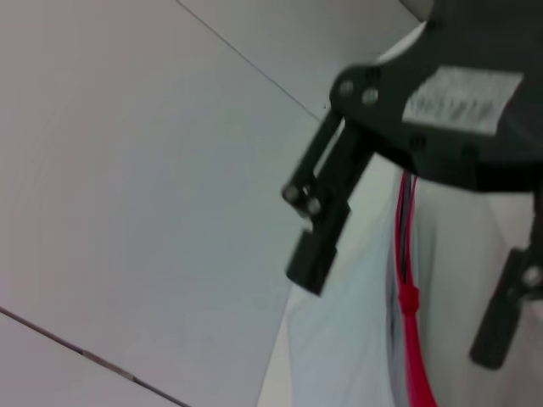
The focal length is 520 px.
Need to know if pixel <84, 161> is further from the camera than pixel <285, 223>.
No
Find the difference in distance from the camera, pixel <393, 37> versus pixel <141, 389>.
309 mm
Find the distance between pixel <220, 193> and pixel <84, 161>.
146 mm
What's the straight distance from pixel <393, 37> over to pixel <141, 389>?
601 mm
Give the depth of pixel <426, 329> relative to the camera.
369 mm
